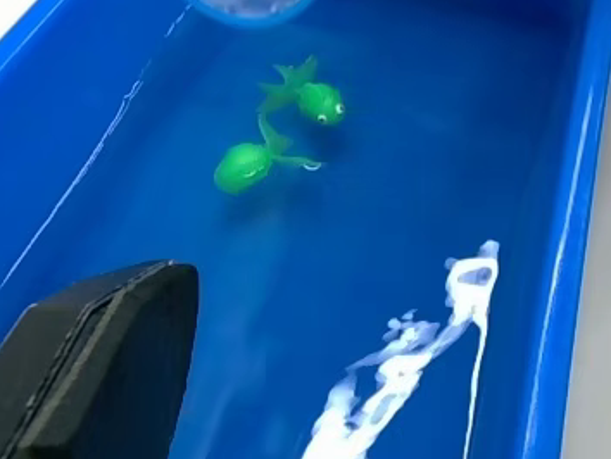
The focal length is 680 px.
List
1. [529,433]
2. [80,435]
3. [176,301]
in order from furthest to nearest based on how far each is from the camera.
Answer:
1. [529,433]
2. [176,301]
3. [80,435]

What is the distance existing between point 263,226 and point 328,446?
3.14 inches

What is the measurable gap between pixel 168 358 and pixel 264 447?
0.12 metres

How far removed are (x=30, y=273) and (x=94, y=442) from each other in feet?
0.60

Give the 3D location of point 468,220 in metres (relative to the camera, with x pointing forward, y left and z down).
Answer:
(0.236, -0.057, -0.003)

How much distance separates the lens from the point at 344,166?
0.25 m

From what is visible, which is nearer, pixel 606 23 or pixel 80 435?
pixel 80 435

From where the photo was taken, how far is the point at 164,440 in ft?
0.28

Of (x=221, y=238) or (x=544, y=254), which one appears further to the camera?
(x=221, y=238)

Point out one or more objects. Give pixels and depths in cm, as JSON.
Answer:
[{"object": "tub", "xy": [587, 142], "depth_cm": 18.9}]

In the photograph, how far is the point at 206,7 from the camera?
243 mm

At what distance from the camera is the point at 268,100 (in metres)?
0.27

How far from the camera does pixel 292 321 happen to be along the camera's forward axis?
0.22 meters

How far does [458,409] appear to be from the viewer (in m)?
0.20

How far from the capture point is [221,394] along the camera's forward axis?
0.675 feet

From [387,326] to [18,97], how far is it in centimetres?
13.3

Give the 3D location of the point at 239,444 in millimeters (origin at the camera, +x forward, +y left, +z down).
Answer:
(196, 19, 62)

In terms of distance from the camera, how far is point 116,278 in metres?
0.09
